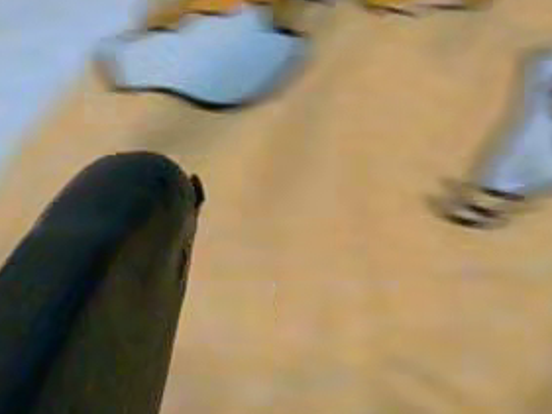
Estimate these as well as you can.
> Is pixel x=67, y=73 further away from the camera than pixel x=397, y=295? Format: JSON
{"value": true}
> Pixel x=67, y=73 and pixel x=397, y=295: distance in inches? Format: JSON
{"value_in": 12.1}
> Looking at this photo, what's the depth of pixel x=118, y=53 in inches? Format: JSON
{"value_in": 19.9}
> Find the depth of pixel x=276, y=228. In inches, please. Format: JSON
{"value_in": 14.6}
